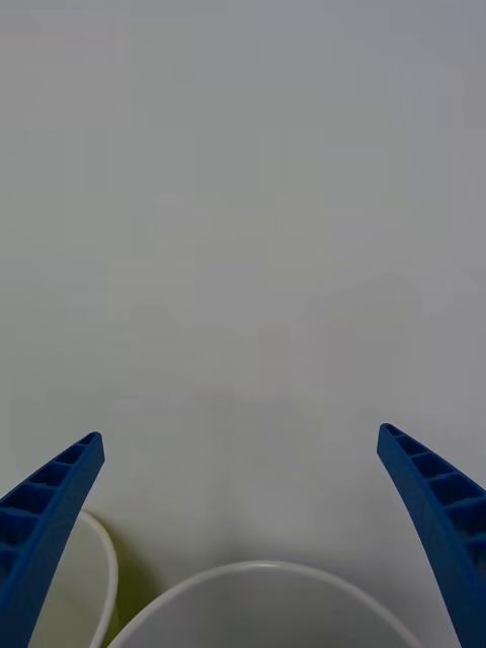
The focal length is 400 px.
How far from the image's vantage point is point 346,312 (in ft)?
0.825

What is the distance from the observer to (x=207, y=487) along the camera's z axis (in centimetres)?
29.9

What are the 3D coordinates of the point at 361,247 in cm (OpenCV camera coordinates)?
(7.5, -4.9, 24.3)

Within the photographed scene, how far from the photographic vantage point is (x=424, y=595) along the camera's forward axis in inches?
11.13

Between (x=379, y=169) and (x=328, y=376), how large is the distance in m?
0.130

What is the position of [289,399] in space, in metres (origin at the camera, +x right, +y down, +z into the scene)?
(0.034, 0.049, 0.271)

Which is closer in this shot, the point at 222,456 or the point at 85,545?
the point at 222,456

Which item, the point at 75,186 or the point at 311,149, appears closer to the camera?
the point at 311,149

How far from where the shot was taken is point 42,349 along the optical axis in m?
0.311

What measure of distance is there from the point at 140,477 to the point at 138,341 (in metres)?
0.111

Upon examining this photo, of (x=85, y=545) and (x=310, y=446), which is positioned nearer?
(x=310, y=446)

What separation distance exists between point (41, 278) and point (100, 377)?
88 millimetres

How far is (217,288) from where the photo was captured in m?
0.270

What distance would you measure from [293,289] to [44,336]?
0.646 feet

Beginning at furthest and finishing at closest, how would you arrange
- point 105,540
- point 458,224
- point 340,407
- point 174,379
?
point 105,540
point 174,379
point 340,407
point 458,224

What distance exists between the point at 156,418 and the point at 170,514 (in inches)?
3.36

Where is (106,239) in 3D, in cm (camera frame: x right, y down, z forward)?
(-9.4, -6.2, 28.2)

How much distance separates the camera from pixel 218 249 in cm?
26.5

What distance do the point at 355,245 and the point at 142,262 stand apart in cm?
14.4

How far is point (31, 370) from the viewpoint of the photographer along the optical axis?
31.4 centimetres

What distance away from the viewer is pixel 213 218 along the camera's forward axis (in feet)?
0.859

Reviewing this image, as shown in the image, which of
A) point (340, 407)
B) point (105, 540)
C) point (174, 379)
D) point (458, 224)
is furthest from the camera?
point (105, 540)

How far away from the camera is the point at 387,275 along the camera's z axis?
0.242 metres
